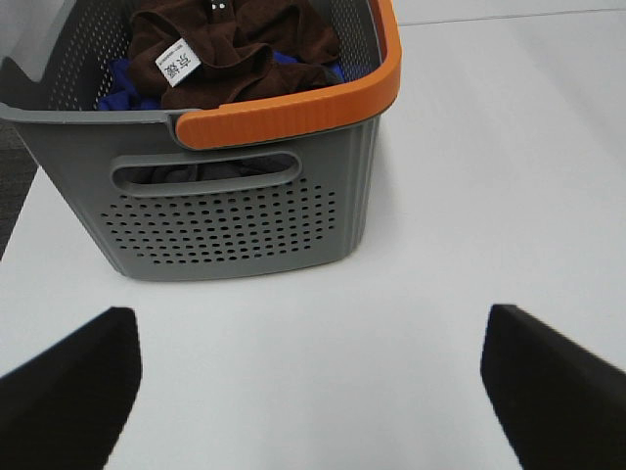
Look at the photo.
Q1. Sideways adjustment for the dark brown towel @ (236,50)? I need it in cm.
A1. Something like 6.2 cm left.

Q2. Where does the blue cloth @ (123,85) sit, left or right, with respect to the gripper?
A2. Pretty sure it's left.

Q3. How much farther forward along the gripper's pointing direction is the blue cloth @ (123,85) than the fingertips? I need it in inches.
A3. Around 15.6 in forward.

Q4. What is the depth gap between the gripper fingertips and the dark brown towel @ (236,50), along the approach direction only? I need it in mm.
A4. That'd be 356 mm.

